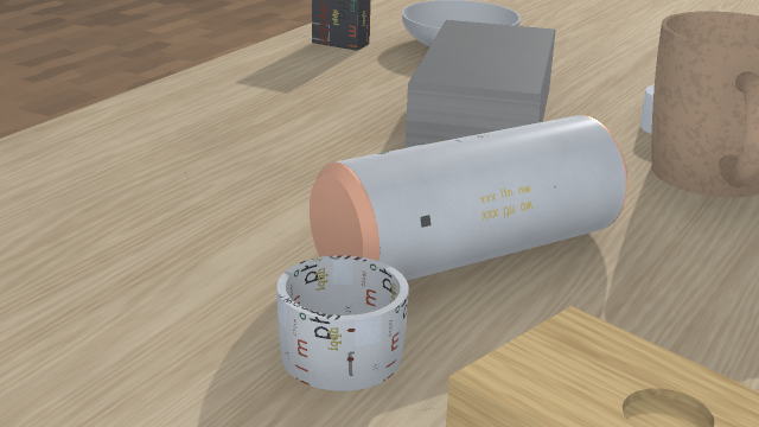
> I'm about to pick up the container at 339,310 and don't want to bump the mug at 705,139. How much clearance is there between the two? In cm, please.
18.7
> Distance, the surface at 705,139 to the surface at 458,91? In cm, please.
12.5
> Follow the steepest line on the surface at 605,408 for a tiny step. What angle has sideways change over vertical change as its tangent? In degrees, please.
90
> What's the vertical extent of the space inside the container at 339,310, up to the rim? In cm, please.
2.6
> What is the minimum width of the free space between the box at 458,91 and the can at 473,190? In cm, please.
4.7
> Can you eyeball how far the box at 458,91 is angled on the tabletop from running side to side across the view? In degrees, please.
78
